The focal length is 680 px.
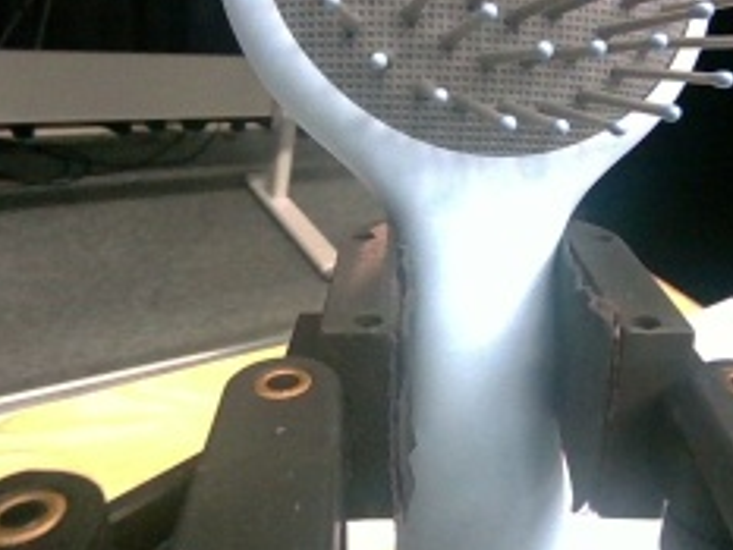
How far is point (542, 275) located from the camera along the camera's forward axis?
92 mm

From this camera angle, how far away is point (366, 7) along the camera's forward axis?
0.264 feet

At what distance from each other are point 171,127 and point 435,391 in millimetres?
2188

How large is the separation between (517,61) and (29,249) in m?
1.61

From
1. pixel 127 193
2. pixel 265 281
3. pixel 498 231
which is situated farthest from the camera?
pixel 127 193

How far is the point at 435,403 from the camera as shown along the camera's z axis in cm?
9.3

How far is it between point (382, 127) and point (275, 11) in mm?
19

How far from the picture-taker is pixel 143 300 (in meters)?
1.44

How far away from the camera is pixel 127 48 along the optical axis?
5.035ft

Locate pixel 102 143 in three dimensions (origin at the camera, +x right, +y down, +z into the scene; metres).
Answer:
(-0.759, -0.383, 2.003)

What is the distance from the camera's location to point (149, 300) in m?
1.44

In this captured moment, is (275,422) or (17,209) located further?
(17,209)

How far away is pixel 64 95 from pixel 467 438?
1577mm

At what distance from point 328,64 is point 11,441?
0.30 m

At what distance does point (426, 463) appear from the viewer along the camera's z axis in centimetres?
9.4

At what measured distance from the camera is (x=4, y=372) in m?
1.21

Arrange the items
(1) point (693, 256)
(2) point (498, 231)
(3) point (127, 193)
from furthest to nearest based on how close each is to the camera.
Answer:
(3) point (127, 193), (1) point (693, 256), (2) point (498, 231)

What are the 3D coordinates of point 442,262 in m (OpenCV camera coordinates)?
(0.010, -0.002, 0.089)

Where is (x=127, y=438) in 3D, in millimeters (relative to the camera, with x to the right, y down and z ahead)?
(-110, 76, 326)

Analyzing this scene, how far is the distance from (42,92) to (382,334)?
5.175 feet

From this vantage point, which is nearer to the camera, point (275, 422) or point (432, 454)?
point (275, 422)

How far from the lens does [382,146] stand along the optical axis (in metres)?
0.09

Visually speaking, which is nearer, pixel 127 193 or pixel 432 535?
pixel 432 535
